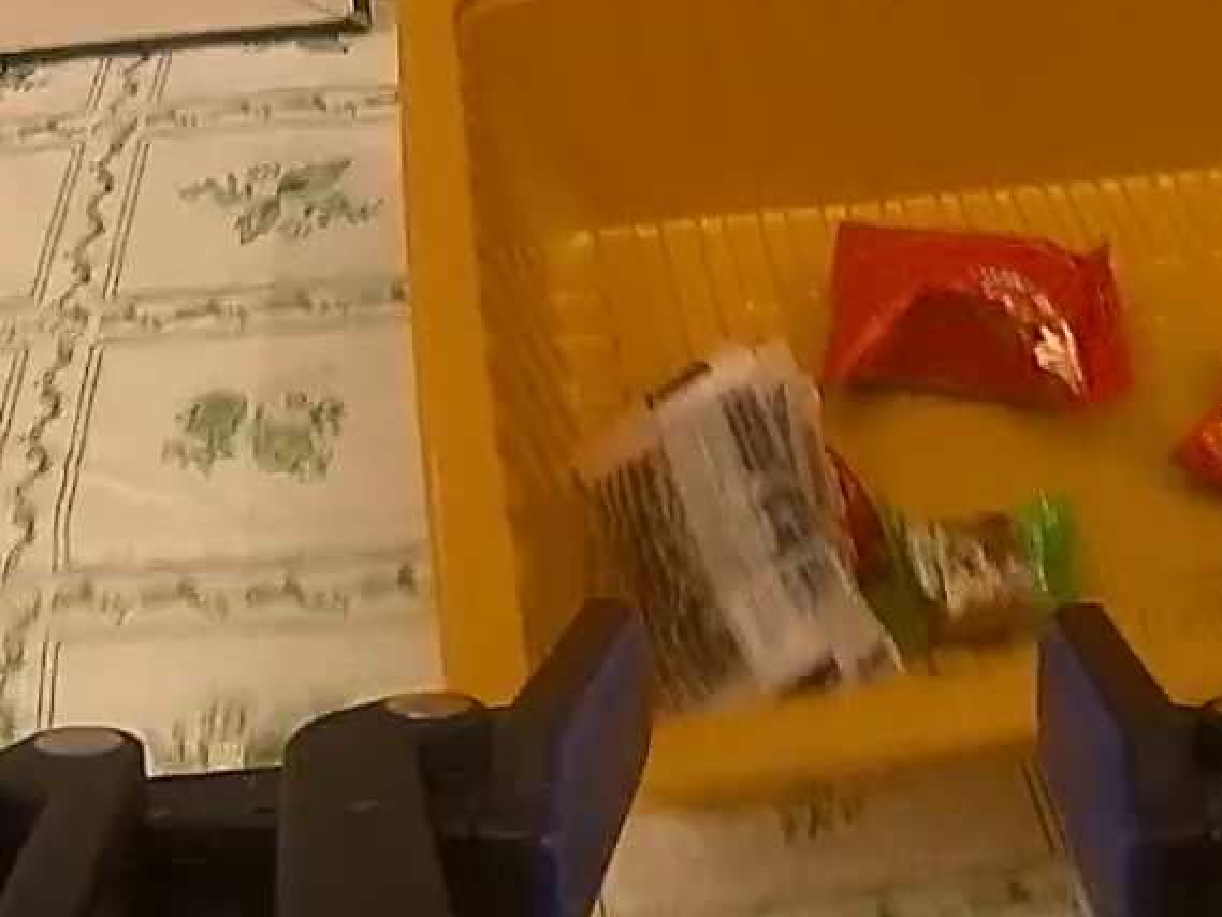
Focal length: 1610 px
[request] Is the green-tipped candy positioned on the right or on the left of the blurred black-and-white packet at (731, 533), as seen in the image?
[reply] right
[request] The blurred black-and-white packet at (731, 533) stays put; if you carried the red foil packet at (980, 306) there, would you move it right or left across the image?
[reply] left
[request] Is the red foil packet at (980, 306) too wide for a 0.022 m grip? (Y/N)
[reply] Y
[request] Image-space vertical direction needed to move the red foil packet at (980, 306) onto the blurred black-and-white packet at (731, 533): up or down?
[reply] down
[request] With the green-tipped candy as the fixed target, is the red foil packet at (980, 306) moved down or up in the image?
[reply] down
